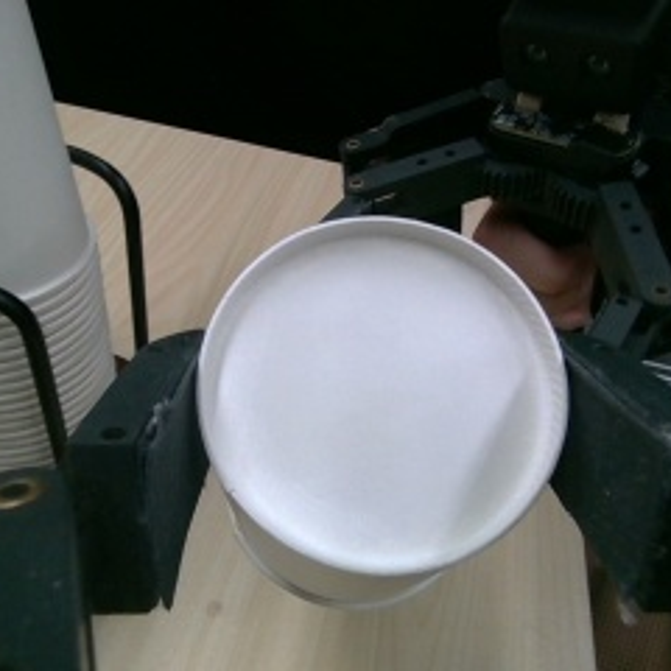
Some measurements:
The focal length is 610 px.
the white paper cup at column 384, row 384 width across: 5.1cm
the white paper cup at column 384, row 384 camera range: 8.8cm
